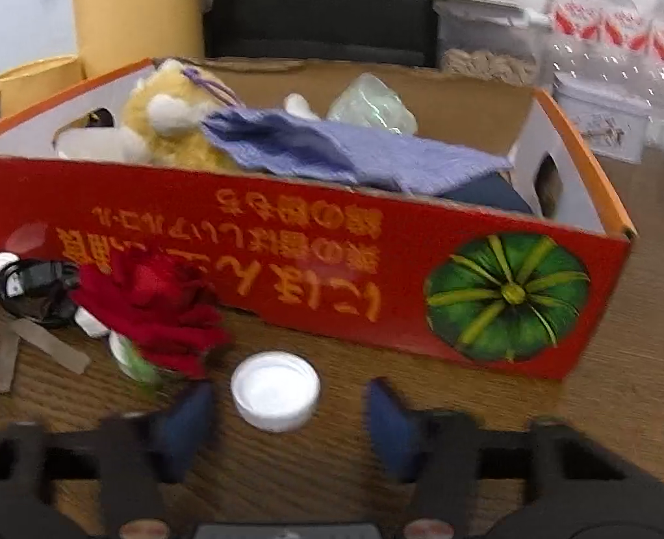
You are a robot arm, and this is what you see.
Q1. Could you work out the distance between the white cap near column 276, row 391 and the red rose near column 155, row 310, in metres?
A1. 0.050

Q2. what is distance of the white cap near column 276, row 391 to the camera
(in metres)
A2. 0.162

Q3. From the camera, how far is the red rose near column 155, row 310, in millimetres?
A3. 154

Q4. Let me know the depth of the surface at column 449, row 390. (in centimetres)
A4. 17.8

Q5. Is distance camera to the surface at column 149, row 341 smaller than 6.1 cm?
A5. no

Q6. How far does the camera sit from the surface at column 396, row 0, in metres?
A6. 0.438

